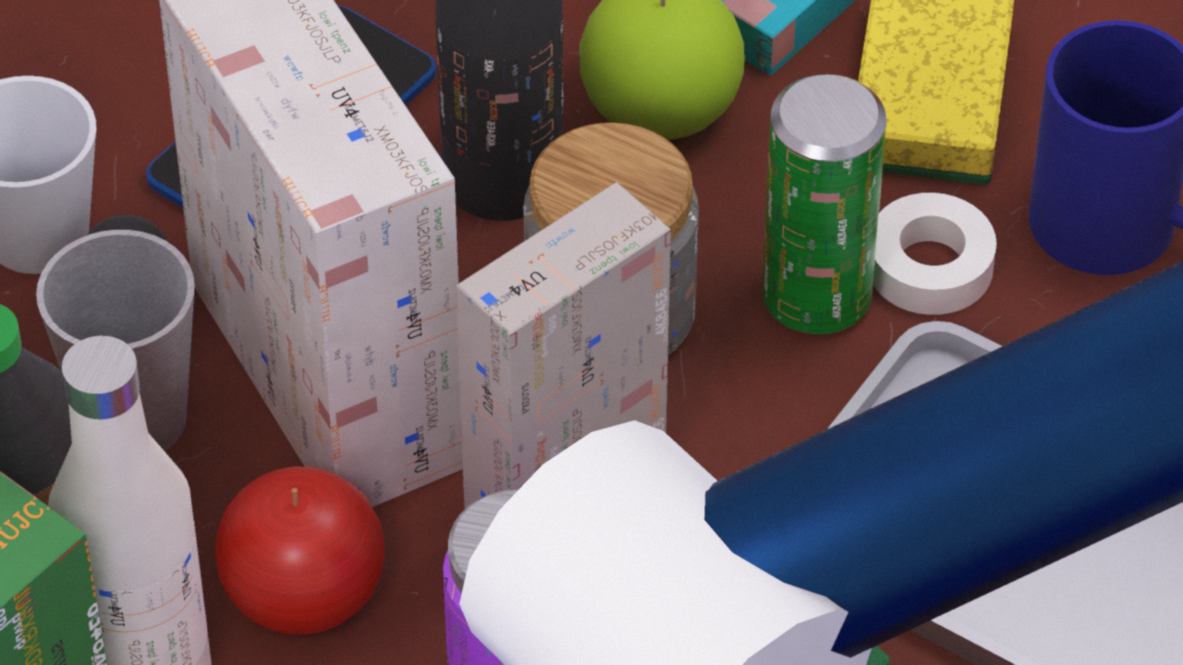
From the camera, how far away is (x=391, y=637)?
73.66 inches

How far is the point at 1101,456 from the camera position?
143.4cm

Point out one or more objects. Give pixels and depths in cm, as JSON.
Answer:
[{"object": "cup", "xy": [42, 170], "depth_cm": 202.1}]

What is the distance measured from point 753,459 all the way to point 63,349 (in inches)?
12.81

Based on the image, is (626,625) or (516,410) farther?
(516,410)

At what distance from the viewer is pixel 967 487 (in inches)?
56.53

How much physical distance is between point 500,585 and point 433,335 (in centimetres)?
39.2

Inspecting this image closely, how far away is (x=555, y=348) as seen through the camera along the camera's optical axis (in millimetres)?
1790

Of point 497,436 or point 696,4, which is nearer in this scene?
point 497,436

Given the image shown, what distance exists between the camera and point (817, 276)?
1.94 m

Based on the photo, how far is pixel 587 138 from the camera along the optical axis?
1.93 meters

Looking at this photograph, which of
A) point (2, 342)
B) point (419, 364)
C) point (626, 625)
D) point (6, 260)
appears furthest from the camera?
point (6, 260)

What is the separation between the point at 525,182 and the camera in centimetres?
200.9

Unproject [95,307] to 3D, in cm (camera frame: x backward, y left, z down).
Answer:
(-192.3, 23.0, -1.2)

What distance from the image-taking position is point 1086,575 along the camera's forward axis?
6.198 ft

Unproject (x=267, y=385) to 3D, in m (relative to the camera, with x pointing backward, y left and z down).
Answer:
(-1.938, 0.152, 0.025)

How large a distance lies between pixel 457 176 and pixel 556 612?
23.42 inches

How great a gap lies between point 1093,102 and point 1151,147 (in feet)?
0.26
